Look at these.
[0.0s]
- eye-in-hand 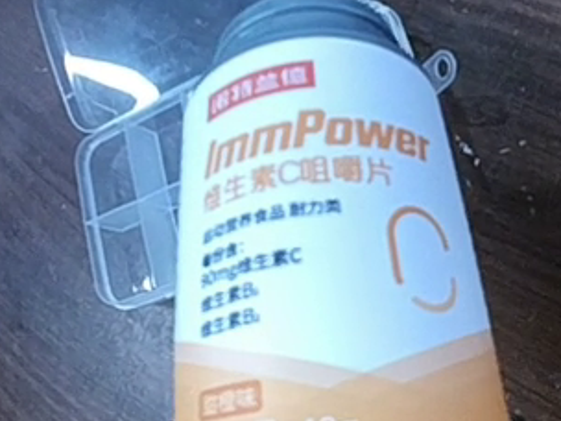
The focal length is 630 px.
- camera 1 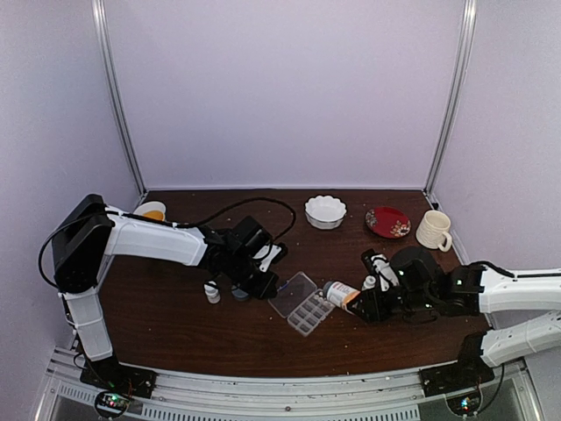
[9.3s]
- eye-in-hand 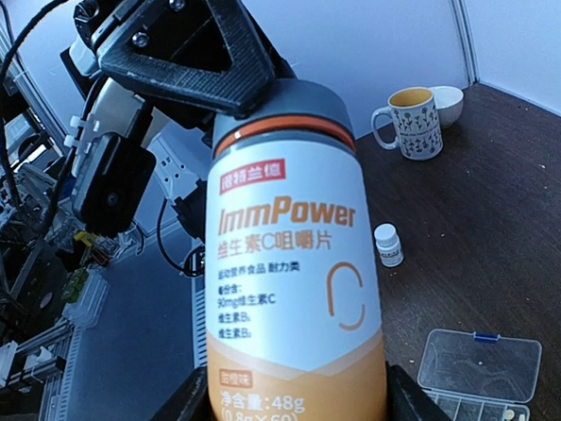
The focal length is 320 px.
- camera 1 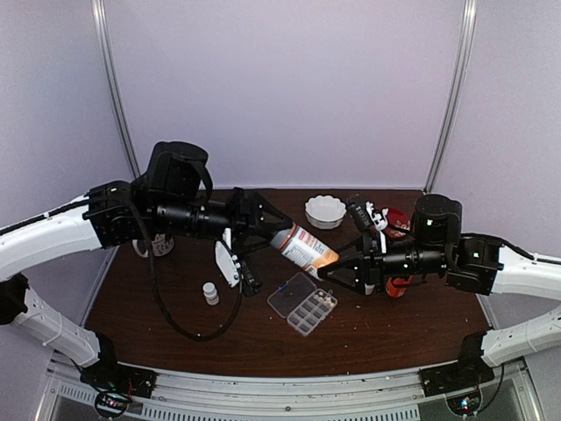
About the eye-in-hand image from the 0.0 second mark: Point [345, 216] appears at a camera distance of 8.7 centimeters.
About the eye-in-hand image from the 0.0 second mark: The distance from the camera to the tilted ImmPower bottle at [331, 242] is 8.5 centimeters.
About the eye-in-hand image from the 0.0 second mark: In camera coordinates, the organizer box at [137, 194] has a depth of 22.5 centimeters.
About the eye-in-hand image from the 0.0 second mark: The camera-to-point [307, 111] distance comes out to 9.7 centimeters.
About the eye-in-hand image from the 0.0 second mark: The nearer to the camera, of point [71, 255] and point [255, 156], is point [255, 156].
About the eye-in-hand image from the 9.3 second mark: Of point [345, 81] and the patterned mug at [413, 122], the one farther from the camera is point [345, 81].
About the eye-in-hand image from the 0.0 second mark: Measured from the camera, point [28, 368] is 24.8 centimeters away.
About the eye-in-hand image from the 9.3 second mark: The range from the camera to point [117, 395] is 44.1 centimeters.
